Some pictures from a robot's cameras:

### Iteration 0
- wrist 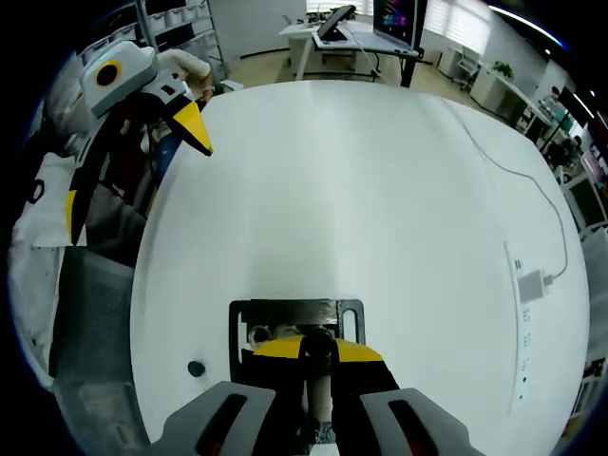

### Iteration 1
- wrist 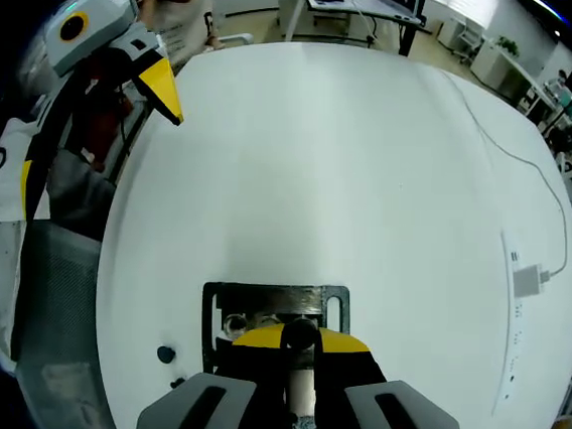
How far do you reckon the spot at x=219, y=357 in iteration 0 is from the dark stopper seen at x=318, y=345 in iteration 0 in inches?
5.3 inches.
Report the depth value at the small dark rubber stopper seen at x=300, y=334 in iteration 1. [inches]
4.2 inches.
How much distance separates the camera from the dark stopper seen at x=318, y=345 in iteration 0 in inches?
4.3 inches.
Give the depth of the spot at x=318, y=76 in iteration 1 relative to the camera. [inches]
12.0 inches.
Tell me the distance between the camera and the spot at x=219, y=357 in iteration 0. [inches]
6.8 inches.
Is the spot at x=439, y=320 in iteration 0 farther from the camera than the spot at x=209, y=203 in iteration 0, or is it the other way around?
The spot at x=209, y=203 in iteration 0.
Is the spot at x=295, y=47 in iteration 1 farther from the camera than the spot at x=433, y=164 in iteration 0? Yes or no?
Yes.
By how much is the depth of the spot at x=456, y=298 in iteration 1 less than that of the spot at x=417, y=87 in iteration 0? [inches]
62.3 inches.
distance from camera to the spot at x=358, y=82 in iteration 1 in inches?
11.8 inches.
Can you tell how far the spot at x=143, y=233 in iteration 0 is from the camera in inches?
9.2 inches.
